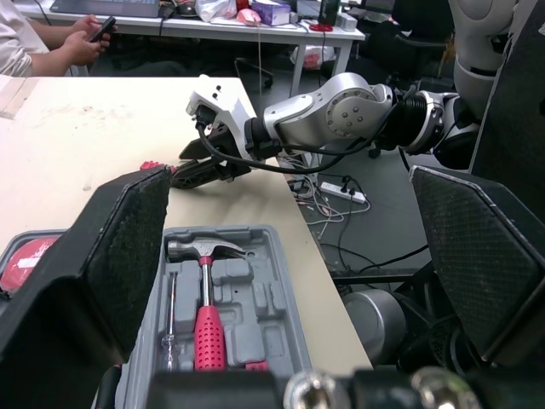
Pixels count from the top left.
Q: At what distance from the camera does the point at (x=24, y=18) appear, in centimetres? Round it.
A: It's about 88 centimetres away.
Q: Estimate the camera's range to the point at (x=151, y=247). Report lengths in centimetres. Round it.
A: The depth is 8 centimetres.
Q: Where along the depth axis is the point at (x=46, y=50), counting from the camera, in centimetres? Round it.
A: Roughly 90 centimetres.
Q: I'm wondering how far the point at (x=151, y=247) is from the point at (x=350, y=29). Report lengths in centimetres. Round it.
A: Straight line: 133 centimetres.
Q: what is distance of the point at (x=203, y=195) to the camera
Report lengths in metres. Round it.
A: Maybe 0.40 metres.
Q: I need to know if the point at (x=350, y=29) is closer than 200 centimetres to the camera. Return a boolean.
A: True
